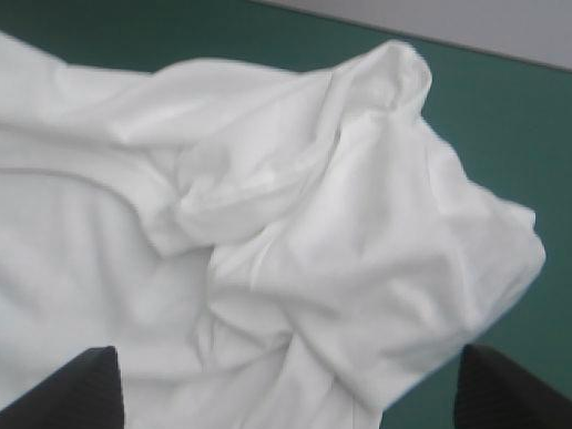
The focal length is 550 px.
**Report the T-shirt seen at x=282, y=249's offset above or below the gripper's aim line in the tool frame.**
down by 1.4in

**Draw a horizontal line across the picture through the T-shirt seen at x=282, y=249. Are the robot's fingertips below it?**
yes

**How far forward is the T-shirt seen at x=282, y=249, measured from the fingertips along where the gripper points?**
6.7in

